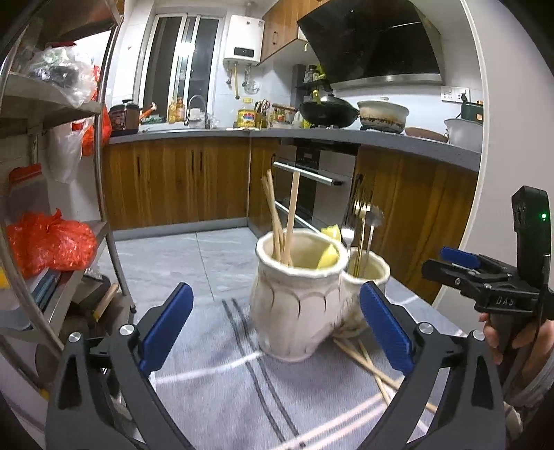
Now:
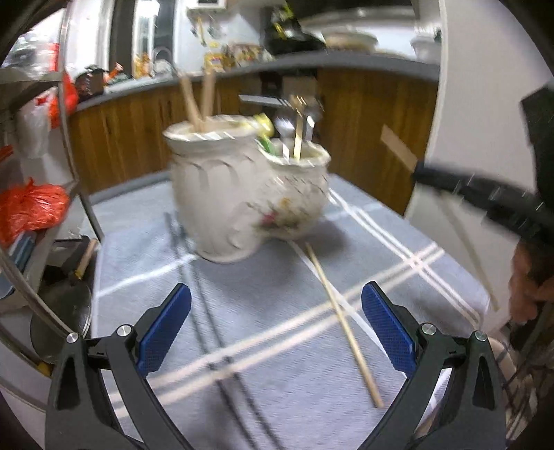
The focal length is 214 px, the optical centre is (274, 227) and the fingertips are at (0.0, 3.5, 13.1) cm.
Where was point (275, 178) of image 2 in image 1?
[349, 297]
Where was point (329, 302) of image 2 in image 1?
[380, 393]
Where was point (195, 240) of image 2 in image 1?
[262, 339]
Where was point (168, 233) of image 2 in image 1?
[229, 328]
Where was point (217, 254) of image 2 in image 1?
[287, 356]
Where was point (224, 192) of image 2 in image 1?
[315, 318]
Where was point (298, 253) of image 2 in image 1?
[350, 349]
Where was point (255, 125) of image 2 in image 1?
[342, 252]
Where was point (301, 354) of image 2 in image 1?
[358, 435]
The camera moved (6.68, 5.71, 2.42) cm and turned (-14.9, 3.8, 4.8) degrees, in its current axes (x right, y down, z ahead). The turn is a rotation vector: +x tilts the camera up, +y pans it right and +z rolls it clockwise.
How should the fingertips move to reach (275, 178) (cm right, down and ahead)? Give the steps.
Same point in image 1: (349, 297)
Lens distortion: too large to triangulate
Depth by eye ≈ 20.0 cm
Right of the camera = (x − centre x) × depth ÷ focal length = (275 − 274) × 20.0 ÷ 214 = 0.1 cm
Down from the camera = (y − centre y) × depth ÷ focal length = (178 − 227) × 20.0 ÷ 214 = -4.6 cm
From the fingertips = (right, down, depth) − fingertips = (0.1, -4.6, 20.0) − (0.0, 3.5, 13.1) = (0.1, -8.1, 6.9) cm
If I closed now, would that point be between the fingertips? no
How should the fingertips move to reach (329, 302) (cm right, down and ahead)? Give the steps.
Same point in image 1: (380, 393)
Lens distortion: too large to triangulate
Depth by eye ≈ 18.5 cm
Right of the camera ≈ 5.2 cm
Down from the camera ≈ 7.0 cm
From the fingertips = (right, down, depth) − fingertips = (5.2, 7.0, 18.5) − (0.0, 3.5, 13.1) = (5.2, 3.5, 5.4) cm
If I closed now, would that point be between the fingertips? no
